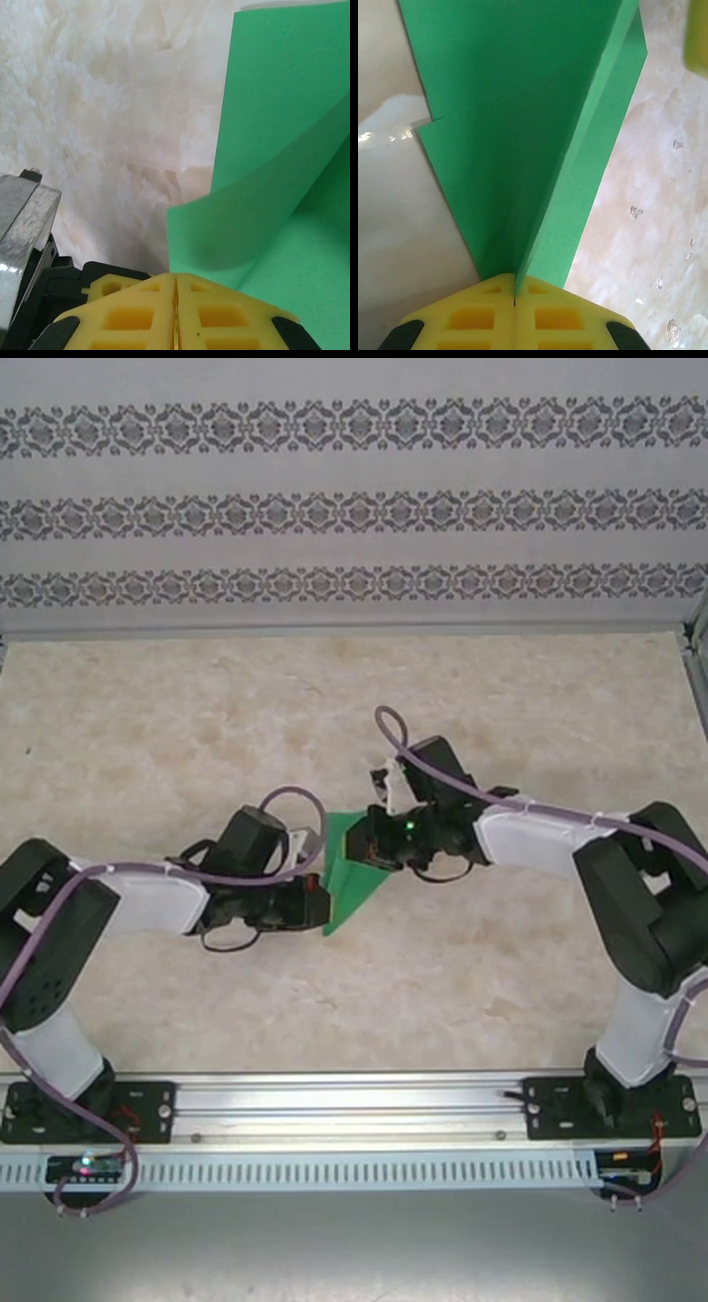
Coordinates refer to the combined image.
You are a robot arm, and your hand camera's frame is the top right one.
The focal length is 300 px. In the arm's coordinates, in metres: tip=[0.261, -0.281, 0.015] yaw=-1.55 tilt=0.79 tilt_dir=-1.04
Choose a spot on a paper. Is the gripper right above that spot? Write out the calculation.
Paper: at (517, 112)
Going straight down, the gripper lands at: (508, 286)
Gap right in the picture ≈ 0.001 m
Gap up in the picture ≈ 0.056 m
Picture right, in the arm's axes = (cos(yaw), sin(yaw)) = (cos(-1.55), sin(-1.55)) = (0.021, -1.000)
Picture up, in the arm's axes = (-sin(yaw), cos(yaw)) = (1.000, 0.021)
Move = gap right × picture right + gap up × picture up = 0.001 × (0.021, -1.000) + 0.056 × (1.000, 0.021) = (0.056, 0.000) m
Goal = tip + move = (0.261, -0.281) + (0.056, 0.000) = (0.317, -0.281) m
Distance to move = √(0.056² + 0.000²) = 0.056 m
Lined up (within 0.02 m)? 0.056 ≥ 0.02, so no
